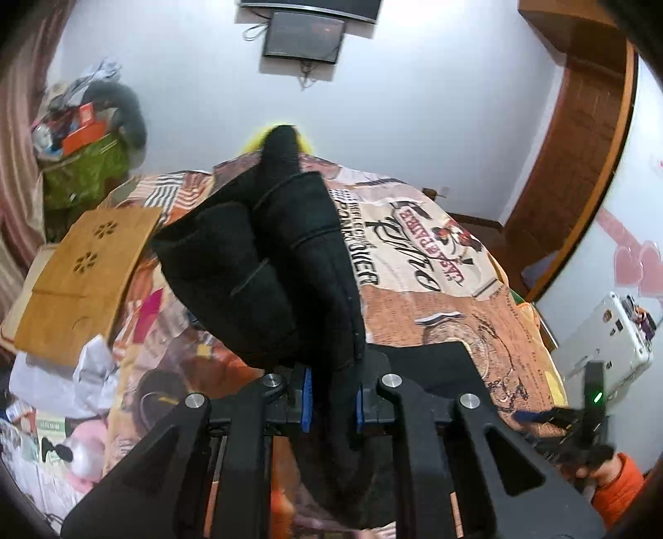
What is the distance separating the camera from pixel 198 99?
1050 millimetres

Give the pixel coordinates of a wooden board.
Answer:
[87, 270]

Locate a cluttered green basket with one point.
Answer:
(83, 162)

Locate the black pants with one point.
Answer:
(286, 265)

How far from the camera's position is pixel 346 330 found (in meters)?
0.09

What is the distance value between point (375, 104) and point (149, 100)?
1.36 metres

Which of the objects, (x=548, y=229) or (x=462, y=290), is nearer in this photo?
(x=462, y=290)

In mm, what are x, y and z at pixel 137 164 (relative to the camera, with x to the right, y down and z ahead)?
(-1245, -654, 1171)

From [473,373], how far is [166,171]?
1.76 m

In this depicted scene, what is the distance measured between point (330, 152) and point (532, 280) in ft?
5.49

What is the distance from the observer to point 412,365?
0.31 meters

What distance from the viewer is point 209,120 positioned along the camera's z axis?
115.9 cm

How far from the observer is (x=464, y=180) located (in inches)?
69.96

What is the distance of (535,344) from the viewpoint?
419 millimetres

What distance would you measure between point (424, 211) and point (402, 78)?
3.672 ft

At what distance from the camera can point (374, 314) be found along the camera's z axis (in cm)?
40.6

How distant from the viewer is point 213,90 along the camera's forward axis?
1.04 meters

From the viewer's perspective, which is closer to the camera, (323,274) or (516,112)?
(323,274)

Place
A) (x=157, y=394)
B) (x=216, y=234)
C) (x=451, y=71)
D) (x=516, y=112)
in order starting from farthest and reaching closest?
(x=516, y=112) > (x=451, y=71) > (x=157, y=394) > (x=216, y=234)

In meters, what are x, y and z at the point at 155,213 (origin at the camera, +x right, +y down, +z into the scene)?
(-0.508, -0.154, 0.590)
